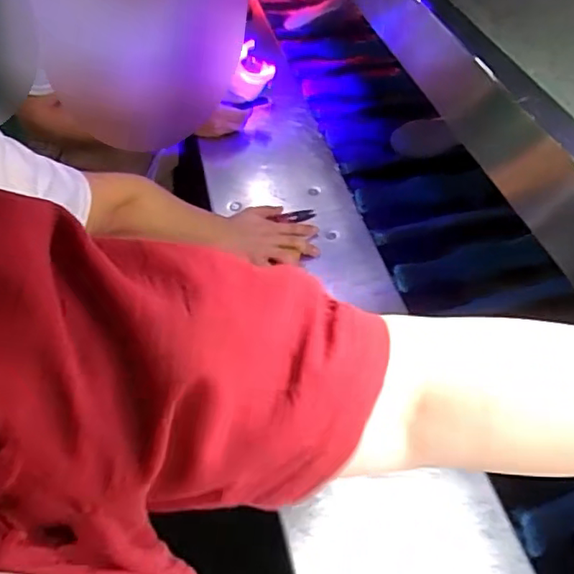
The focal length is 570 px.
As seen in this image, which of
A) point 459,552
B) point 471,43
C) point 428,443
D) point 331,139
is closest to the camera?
point 428,443

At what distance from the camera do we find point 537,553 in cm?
72.3

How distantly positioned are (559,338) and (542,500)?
542 mm

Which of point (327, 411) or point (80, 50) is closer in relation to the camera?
point (327, 411)

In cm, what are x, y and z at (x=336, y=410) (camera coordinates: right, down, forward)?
(2.2, 4.7, 24.8)

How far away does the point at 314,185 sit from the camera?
3.409ft

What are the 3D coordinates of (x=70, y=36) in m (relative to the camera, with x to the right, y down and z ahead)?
(-0.416, -0.485, 1.068)

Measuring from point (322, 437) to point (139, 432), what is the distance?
7.3cm

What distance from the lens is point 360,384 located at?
0.255 metres

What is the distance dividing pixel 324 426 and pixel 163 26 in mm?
985

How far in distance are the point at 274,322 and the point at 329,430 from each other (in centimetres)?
4.9

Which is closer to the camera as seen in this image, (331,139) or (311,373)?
(311,373)

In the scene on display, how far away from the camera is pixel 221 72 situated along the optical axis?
3.535 feet

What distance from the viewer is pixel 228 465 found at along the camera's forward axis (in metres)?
0.236

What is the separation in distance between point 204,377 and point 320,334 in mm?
61

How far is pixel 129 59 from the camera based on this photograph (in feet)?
3.568

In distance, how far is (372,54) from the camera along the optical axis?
146.2 centimetres

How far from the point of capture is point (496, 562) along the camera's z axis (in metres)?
0.663

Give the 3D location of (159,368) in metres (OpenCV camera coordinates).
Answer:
(-0.041, 0.024, 0.207)

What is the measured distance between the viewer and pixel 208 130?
109.2 cm

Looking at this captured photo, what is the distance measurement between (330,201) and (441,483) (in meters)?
0.505

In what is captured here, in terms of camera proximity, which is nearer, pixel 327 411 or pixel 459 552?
pixel 327 411

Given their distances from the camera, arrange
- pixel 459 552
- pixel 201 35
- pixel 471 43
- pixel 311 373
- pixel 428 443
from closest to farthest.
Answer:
pixel 311 373
pixel 428 443
pixel 471 43
pixel 459 552
pixel 201 35
